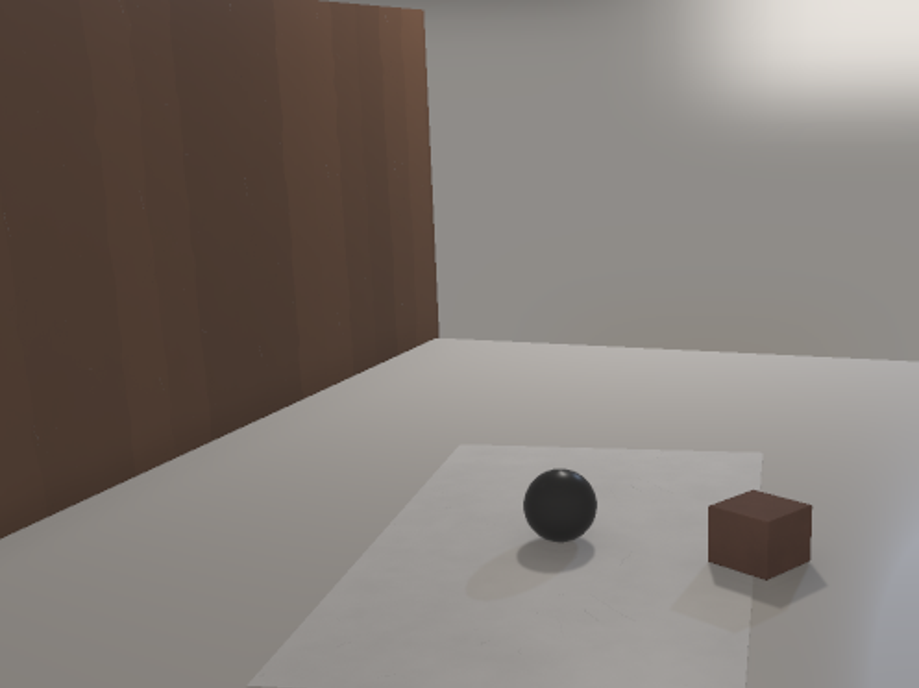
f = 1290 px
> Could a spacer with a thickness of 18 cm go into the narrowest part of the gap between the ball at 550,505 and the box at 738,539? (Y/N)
N.
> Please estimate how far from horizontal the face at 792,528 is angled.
90°.
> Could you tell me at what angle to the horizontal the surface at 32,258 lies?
90°.
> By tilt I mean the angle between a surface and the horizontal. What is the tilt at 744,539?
90°.
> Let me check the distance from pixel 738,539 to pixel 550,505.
17 cm.
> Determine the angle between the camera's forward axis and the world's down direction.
79°.
